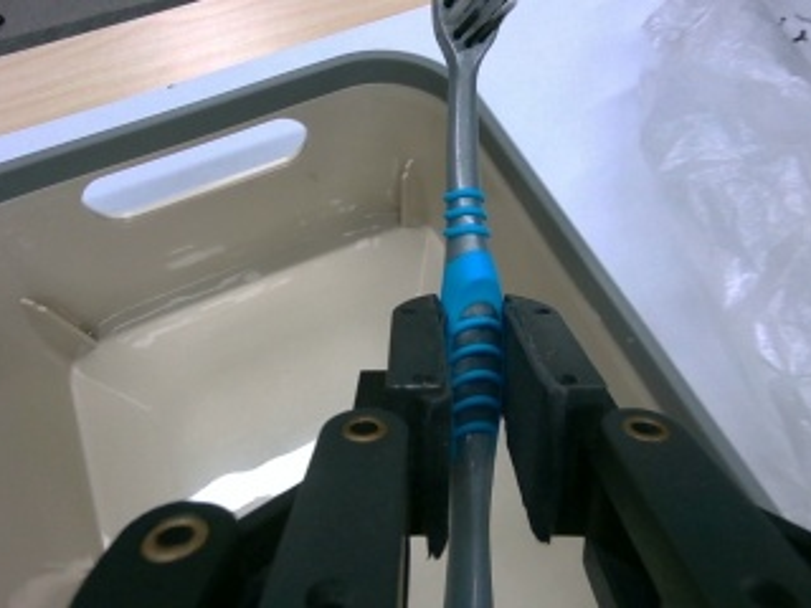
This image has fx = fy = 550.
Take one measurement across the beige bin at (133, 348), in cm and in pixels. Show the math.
Actual size ≈ 13.1 cm
Edges: (102, 136), (211, 479)
Size in the image = √((211 - 102)² + (479 - 136)²) = 360 px
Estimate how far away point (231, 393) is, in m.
0.229
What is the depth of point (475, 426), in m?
0.086
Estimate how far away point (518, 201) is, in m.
0.180
